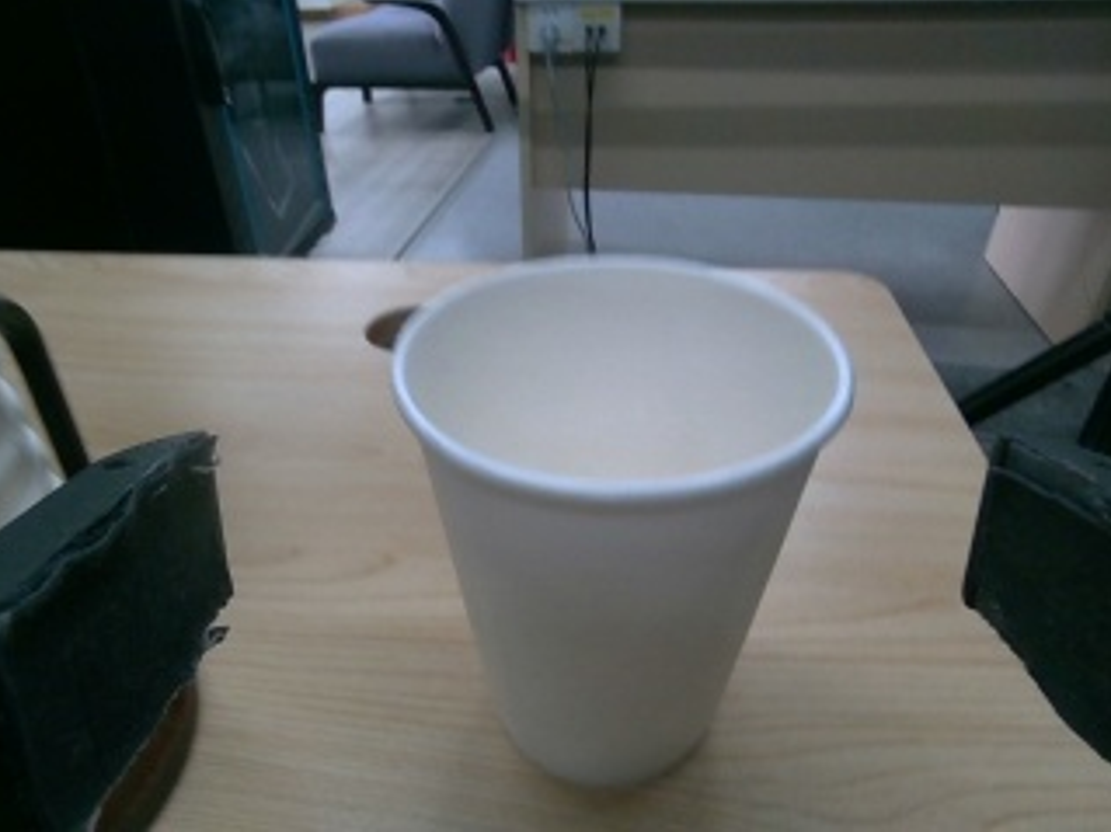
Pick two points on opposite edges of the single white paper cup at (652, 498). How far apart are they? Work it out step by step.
True size: about 7.8 cm
Edge pixels: (453, 564), (830, 440)
Size in the image = sqrt((830 - 453)^2 + (564 - 440)^2) = 397 px
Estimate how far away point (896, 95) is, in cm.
137.8
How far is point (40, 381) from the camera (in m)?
0.16
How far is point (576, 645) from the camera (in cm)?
14.7
